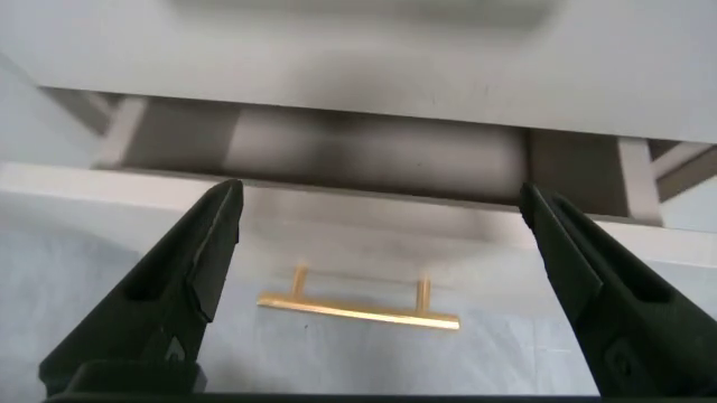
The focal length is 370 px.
In terms of distance to the camera, which is greater: pixel 396,346 or pixel 188,93? -> The farther one is pixel 396,346.
I want to know how far pixel 243,345 is from pixel 160,191. Measure in meters. -> It's about 0.561 m.
Could you estimate how far pixel 186,81 is from the camera (meters)? -> Its depth is about 0.208 m.
I'd like the distance from the camera to pixel 243,345. Measure in meters. -> 0.669 m or so.
What distance separates pixel 160,191 from the camera (meters)? -> 0.189 m.
Distance from pixel 643,152 to pixel 186,81 (meters)? -> Straight line: 0.285 m.
Estimate the distance between the camera and pixel 569,90. Measure in meters. -> Maybe 0.181 m.
Quick one: depth of pixel 643,152 (meters)? -> 0.234 m from the camera.
